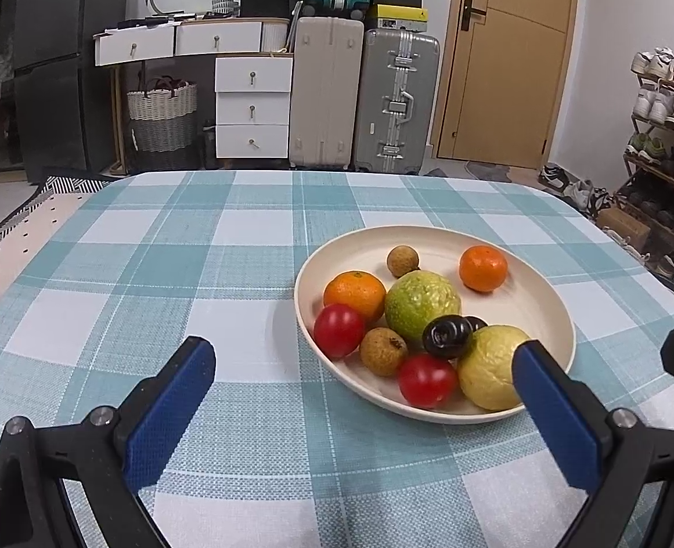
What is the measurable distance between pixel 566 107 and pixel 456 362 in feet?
8.874

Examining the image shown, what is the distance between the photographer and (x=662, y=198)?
4.054ft

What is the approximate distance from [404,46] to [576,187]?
4.628 feet

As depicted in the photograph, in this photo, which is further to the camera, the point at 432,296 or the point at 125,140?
the point at 125,140

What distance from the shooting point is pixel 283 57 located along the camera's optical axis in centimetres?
142.3

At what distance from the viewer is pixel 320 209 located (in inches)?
16.86

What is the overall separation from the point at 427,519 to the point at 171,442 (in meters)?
0.143

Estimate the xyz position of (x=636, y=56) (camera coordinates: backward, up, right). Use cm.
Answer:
(-108.2, 108.6, 154.4)

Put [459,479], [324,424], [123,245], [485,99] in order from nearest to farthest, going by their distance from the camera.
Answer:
[459,479], [324,424], [123,245], [485,99]

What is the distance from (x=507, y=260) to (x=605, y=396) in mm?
160

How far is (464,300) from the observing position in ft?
0.946

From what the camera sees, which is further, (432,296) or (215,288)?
(215,288)

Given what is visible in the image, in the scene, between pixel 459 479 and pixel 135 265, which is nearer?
pixel 459 479

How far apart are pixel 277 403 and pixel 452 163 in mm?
2312

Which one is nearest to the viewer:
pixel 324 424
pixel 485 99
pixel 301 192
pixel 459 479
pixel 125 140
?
pixel 459 479

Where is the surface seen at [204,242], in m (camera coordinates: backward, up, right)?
(-0.348, 0.030, -0.136)

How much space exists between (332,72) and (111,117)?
48.79 inches

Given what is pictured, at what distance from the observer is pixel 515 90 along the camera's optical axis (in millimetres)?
1951

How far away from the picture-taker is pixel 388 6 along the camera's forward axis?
4.450 feet

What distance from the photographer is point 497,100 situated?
6.553 ft

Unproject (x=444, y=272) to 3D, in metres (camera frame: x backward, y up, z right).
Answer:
(-0.317, 0.000, 0.098)

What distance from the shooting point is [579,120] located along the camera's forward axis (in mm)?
1898

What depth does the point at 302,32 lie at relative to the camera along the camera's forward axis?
1351mm
